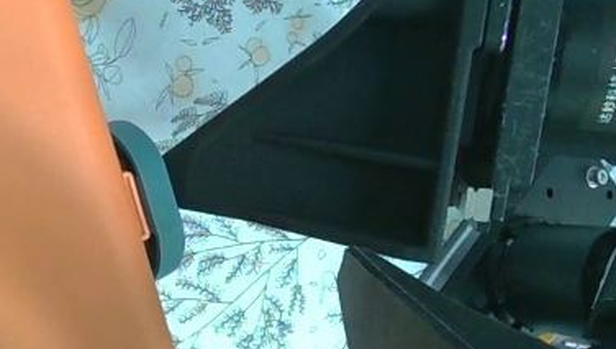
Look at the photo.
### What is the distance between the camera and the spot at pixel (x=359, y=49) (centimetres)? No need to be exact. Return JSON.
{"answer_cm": 18}

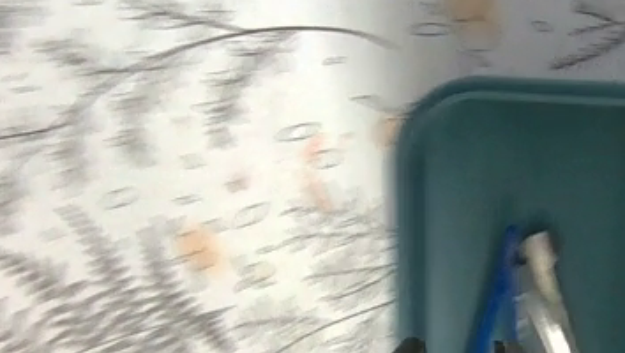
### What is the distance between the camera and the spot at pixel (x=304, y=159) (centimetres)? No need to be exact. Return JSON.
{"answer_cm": 24}

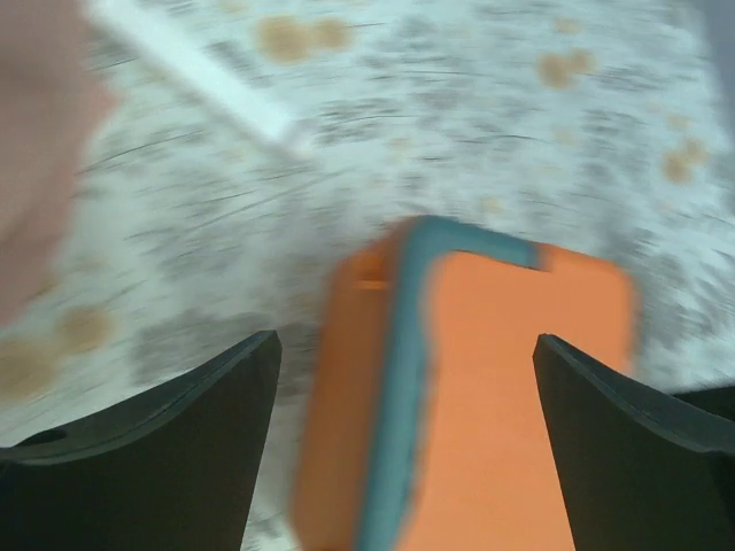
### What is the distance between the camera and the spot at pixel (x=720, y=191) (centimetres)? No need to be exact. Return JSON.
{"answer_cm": 54}

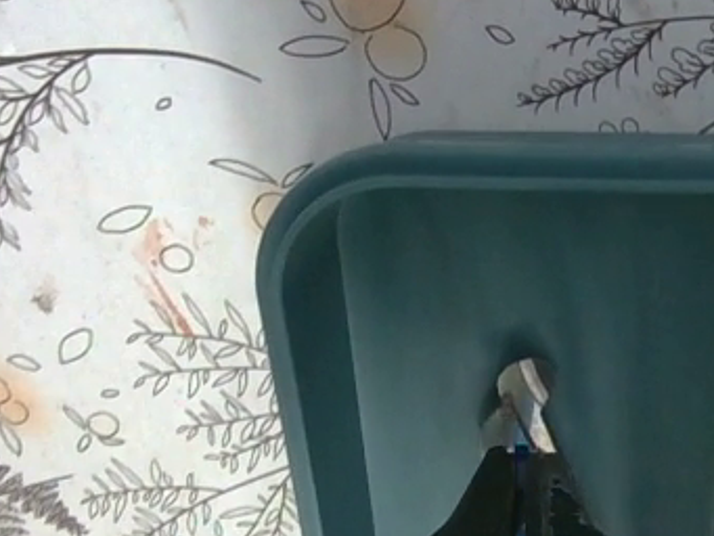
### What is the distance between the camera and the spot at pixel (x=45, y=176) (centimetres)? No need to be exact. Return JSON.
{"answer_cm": 18}

